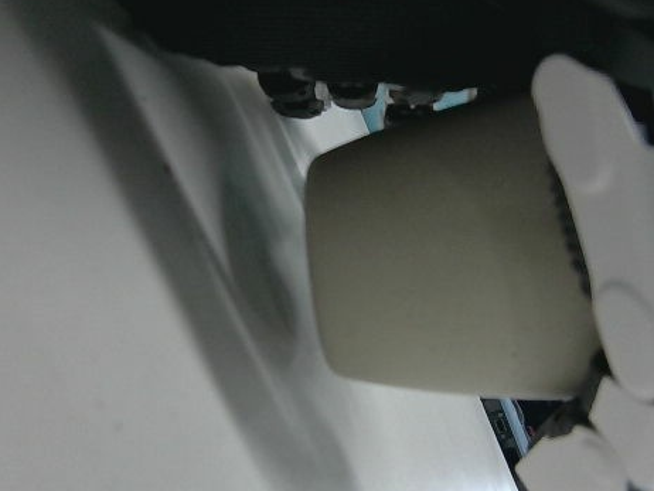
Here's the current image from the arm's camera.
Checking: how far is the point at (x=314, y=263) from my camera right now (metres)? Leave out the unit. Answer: 0.118
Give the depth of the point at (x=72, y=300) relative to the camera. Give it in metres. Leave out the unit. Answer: 0.086
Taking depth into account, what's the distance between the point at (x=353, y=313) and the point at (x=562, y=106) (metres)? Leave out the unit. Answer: 0.051
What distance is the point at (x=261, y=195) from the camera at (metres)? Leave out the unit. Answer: 0.184
